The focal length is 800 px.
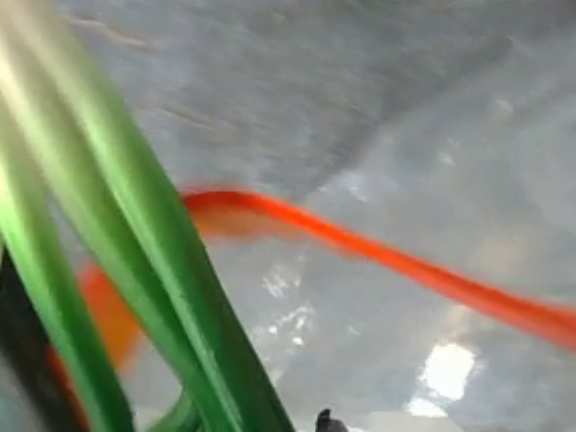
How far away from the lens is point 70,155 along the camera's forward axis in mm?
104

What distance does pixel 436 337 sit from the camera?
0.33m

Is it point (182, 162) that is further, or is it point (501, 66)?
point (182, 162)

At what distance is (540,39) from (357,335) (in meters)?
0.14

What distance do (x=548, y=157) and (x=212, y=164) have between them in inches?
6.47

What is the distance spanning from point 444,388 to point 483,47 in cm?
13.5

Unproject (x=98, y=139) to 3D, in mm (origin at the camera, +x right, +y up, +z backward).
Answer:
(-24, 9, -104)

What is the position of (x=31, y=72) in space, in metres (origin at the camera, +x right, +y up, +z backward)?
(-0.032, 0.018, -0.104)

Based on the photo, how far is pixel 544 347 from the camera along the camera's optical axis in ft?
0.98

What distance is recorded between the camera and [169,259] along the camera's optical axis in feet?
0.34

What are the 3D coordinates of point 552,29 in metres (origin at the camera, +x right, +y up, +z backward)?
(0.096, 0.067, -0.297)

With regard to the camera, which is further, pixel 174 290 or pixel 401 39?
pixel 401 39

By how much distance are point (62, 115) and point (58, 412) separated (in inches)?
2.06

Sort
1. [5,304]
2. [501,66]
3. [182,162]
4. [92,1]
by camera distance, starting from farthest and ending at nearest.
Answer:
[92,1] → [182,162] → [501,66] → [5,304]

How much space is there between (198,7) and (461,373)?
21.2 cm

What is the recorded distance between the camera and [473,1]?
0.32m

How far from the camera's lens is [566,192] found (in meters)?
0.29

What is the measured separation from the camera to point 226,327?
0.10 meters

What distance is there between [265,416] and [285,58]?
27.8 centimetres

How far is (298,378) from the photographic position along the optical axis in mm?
368

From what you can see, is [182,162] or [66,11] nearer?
[182,162]

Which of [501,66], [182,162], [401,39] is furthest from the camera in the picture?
[182,162]

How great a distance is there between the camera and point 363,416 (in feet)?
1.14
